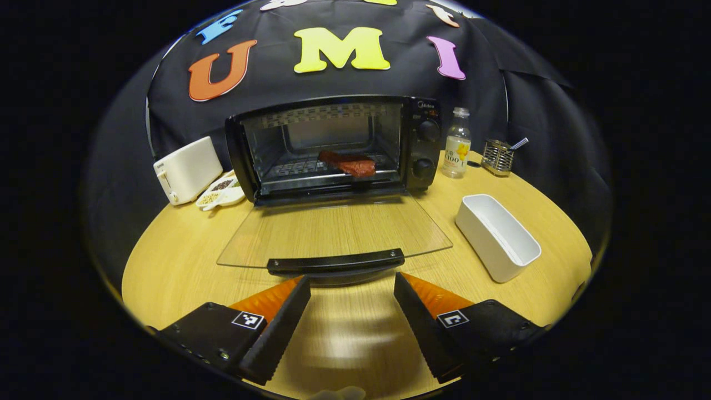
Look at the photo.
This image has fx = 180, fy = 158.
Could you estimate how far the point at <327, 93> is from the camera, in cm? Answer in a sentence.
Along the camera's viewing axis, the point at <327, 93> is 45.5 centimetres out.
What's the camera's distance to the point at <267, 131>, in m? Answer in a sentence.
The camera is separated from the point at <267, 131> by 0.299 metres.
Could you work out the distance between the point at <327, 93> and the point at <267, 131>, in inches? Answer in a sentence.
In the real scene, the point at <327, 93> and the point at <267, 131> are separated by 11.7 inches, point to point.
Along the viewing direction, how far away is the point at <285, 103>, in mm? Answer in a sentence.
Relative to the camera, the point at <285, 103> sits at a depth of 187 millimetres.
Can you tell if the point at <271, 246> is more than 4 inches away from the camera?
yes
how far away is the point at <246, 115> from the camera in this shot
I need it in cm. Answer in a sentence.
Relative to the camera, the point at <246, 115> sits at a depth of 18.8 centimetres.
